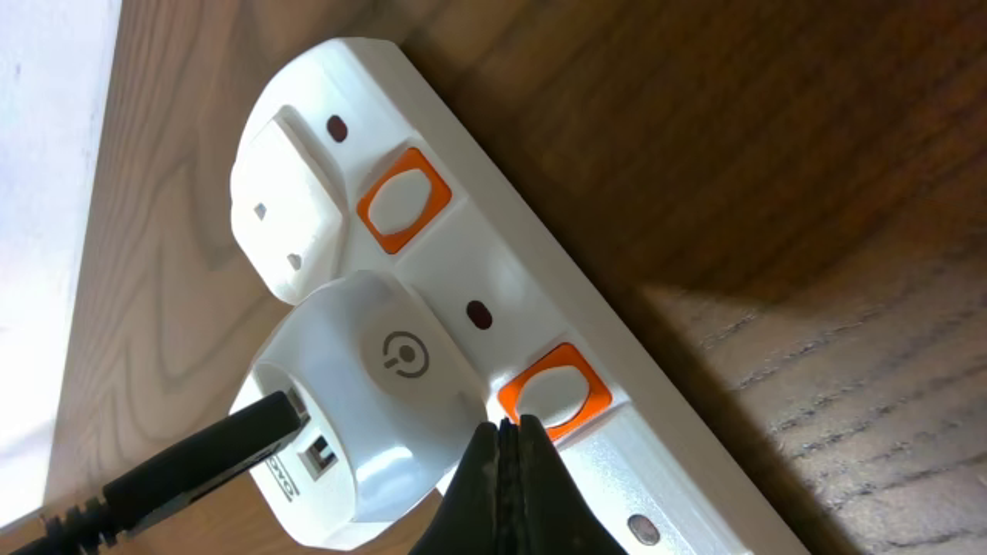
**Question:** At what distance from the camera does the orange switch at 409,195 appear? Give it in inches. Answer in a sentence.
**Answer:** That's 4.3 inches.

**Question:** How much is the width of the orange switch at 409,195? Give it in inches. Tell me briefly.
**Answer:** Somewhere near 0.6 inches.

